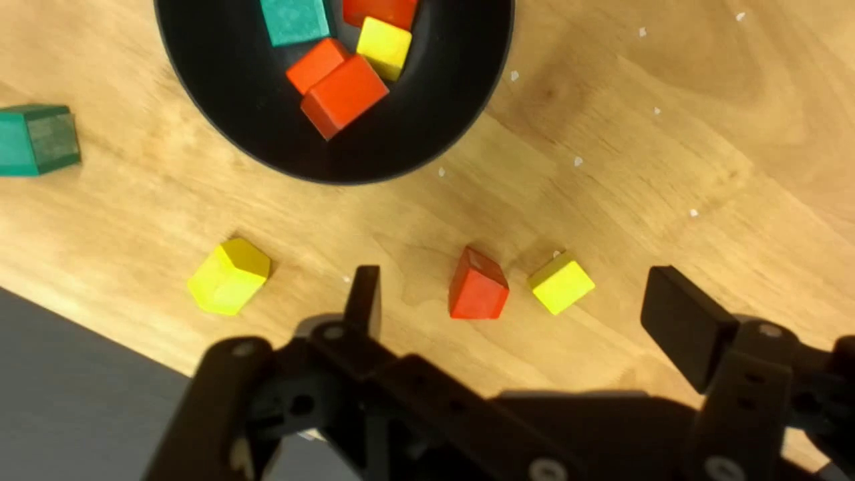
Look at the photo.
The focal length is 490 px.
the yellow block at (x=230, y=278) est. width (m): 0.052
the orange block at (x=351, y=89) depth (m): 0.265
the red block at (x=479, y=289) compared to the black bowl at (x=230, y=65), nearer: black bowl
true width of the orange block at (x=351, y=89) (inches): 1.0
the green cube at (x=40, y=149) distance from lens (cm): 28.7
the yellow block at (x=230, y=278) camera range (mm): 317
